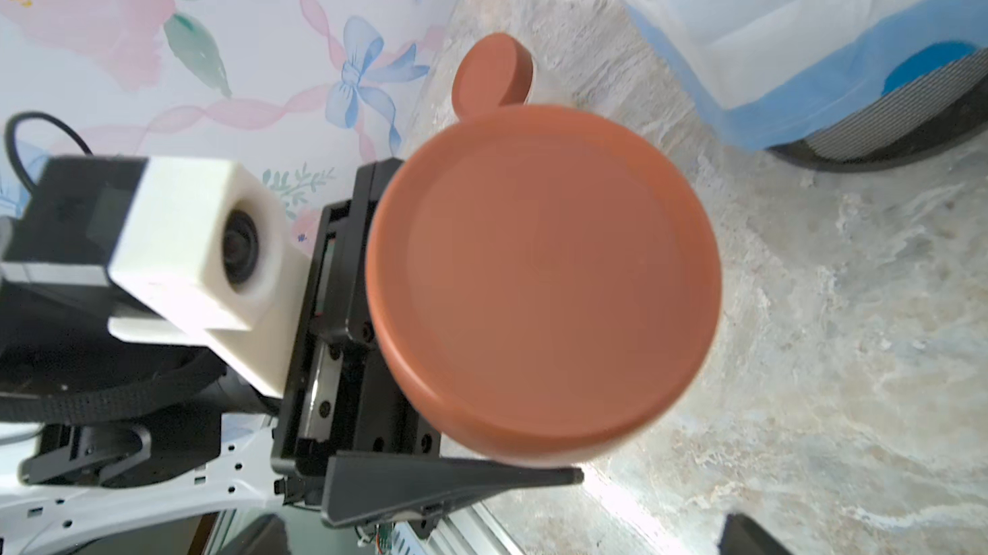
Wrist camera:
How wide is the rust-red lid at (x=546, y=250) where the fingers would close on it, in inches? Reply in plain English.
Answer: Measured across, the rust-red lid at (x=546, y=250) comes to 2.9 inches.
